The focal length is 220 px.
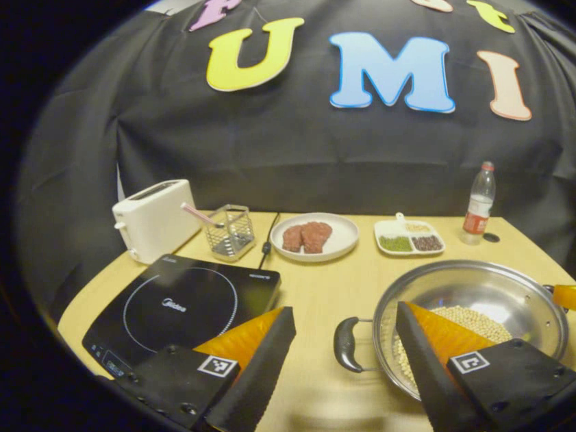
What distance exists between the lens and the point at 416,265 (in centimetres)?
39.7

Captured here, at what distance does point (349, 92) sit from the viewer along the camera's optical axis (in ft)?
1.704

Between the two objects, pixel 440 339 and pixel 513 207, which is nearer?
pixel 440 339

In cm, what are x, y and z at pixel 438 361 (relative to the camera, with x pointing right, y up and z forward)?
(6.0, -7.6, 5.9)

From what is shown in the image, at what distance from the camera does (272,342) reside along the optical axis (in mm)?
103

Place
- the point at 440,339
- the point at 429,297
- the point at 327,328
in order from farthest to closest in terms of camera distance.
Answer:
the point at 327,328
the point at 429,297
the point at 440,339

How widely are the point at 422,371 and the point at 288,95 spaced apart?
0.715 meters

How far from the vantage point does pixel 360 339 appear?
0.871 ft

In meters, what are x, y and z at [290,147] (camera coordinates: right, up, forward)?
(0.001, 0.235, 0.638)

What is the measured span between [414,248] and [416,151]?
12.89 inches

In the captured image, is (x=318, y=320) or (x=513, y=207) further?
(x=513, y=207)

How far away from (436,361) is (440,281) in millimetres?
273

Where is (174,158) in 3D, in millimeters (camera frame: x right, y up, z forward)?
(-467, 250, 772)

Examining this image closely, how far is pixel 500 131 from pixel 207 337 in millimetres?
920

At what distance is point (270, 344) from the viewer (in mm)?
100

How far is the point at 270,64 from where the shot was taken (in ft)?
1.780

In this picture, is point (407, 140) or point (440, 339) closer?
point (440, 339)

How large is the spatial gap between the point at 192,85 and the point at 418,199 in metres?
0.934

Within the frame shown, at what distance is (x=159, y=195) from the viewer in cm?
51.8

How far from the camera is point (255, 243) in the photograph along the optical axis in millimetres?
587

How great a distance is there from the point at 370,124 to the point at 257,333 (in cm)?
62.1

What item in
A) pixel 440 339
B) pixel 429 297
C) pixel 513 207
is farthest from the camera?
pixel 513 207

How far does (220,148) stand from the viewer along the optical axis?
70.3 centimetres
